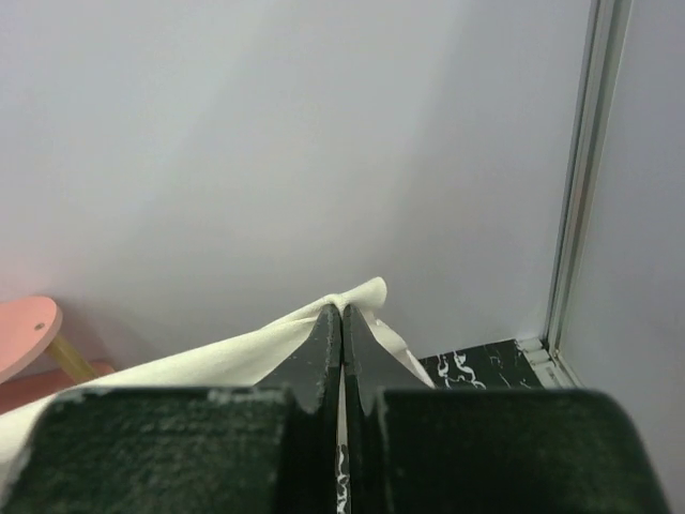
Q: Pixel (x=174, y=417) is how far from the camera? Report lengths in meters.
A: 0.033
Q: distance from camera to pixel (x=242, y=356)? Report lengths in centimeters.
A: 18.1
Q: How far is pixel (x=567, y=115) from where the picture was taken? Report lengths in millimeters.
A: 565
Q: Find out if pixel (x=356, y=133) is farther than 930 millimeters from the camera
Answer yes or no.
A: no
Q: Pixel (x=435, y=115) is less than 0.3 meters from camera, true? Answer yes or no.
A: no
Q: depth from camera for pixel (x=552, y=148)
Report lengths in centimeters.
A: 59.3
